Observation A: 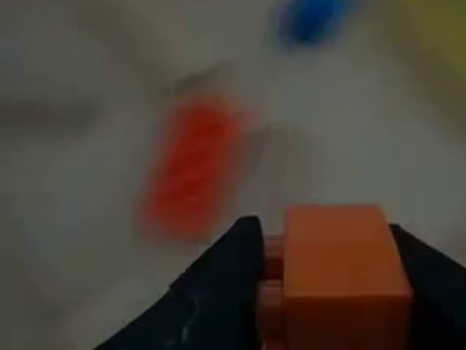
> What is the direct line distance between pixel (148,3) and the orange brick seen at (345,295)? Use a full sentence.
Between pixel (148,3) and the orange brick seen at (345,295), the distance is 264 millimetres.
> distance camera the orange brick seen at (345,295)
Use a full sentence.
From the viewpoint of this photo, the orange brick seen at (345,295) is 76 millimetres away.
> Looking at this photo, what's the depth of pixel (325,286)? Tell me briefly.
The photo places pixel (325,286) at a depth of 77 millimetres.
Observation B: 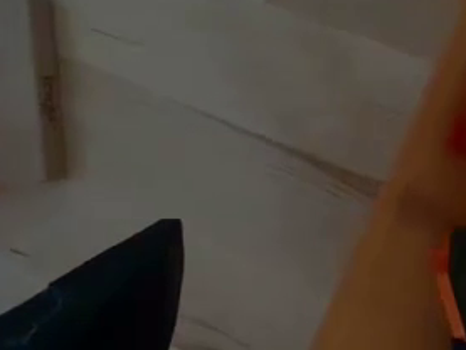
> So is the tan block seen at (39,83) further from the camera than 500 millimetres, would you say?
No
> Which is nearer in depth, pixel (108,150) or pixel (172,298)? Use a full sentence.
Between pixel (172,298) and pixel (108,150), the nearer to the camera turns out to be pixel (172,298).
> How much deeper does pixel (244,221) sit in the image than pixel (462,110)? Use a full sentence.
In this image, pixel (244,221) is behind pixel (462,110) by roughly 47 millimetres.
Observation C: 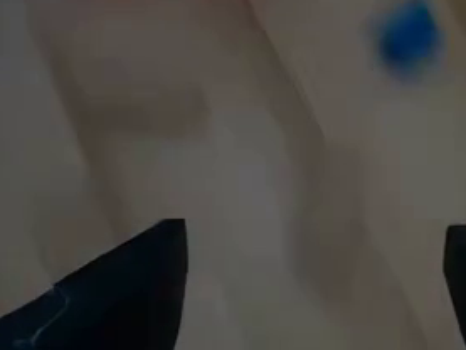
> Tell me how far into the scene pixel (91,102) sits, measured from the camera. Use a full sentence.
From where the picture was taken, pixel (91,102) is about 357 millimetres away.
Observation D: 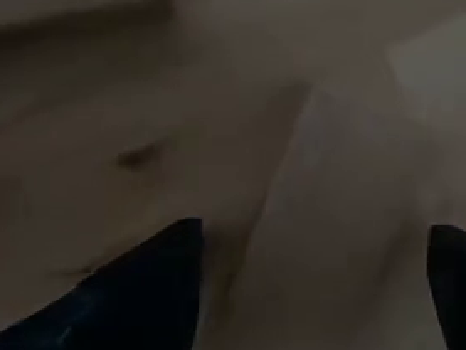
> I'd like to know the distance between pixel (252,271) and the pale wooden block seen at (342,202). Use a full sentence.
Going straight from pixel (252,271) to the pale wooden block seen at (342,202) covers 24 millimetres.
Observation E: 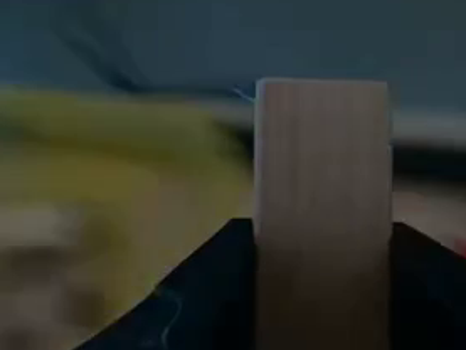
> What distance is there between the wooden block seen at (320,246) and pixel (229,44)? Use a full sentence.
The direct distance between the wooden block seen at (320,246) and pixel (229,44) works out to 1482 millimetres.
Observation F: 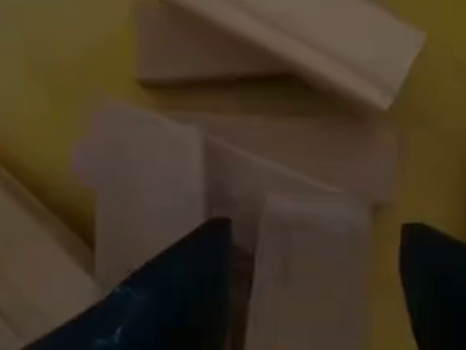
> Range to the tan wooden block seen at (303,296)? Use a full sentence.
Measured from the camera, the tan wooden block seen at (303,296) is 140 millimetres away.
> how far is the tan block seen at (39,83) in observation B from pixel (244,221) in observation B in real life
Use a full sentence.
From pixel (244,221) in observation B to the tan block seen at (39,83) in observation B it is 97 millimetres.
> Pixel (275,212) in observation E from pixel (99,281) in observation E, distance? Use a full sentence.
The actual distance between pixel (275,212) in observation E and pixel (99,281) in observation E is close to 241 millimetres.
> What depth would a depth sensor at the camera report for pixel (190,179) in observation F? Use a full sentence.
The distance between the lens and pixel (190,179) in observation F is 141 millimetres.
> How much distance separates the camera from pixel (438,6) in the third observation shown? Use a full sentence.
The camera sees pixel (438,6) in the third observation shown at a depth of 333 millimetres.
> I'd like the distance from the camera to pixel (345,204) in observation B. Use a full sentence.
Seen from the camera, pixel (345,204) in observation B lies at a depth of 197 millimetres.
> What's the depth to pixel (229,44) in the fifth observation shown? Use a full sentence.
Pixel (229,44) in the fifth observation shown sits 1528 millimetres from the camera.
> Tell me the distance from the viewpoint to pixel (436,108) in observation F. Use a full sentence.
Looking through the camera, pixel (436,108) in observation F is about 167 millimetres away.
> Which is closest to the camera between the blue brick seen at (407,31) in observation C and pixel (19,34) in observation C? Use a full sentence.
Checking the blue brick seen at (407,31) in observation C against pixel (19,34) in observation C, the one with less depth is the blue brick seen at (407,31) in observation C.
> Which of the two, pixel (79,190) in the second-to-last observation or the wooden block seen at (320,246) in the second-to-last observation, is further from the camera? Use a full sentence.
Of pixel (79,190) in the second-to-last observation and the wooden block seen at (320,246) in the second-to-last observation, the more distant from the viewpoint is pixel (79,190) in the second-to-last observation.
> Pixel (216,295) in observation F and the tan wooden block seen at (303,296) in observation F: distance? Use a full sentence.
distance from pixel (216,295) in observation F to the tan wooden block seen at (303,296) in observation F is roughly 55 millimetres
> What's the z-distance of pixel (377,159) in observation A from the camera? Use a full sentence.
The distance from the camera to pixel (377,159) in observation A is 308 millimetres.
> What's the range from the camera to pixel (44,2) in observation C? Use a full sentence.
Pixel (44,2) in observation C lies at roughly 377 millimetres from the camera.
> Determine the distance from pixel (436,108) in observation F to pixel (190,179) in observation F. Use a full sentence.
As the crow flies, pixel (436,108) in observation F to pixel (190,179) in observation F is 82 millimetres.
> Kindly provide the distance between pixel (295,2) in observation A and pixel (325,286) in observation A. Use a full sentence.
The estimated distance from pixel (325,286) in observation A to pixel (295,2) in observation A is 243 millimetres.
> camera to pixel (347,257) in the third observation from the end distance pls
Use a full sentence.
Pixel (347,257) in the third observation from the end is at a depth of 115 millimetres.
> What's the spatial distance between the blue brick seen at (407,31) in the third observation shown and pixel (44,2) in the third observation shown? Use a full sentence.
A string stretched from the blue brick seen at (407,31) in the third observation shown to pixel (44,2) in the third observation shown would measure 244 millimetres.
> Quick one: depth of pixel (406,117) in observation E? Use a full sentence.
Along the camera's viewing axis, pixel (406,117) in observation E is 283 millimetres out.
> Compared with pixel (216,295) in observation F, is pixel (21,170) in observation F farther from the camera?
Yes
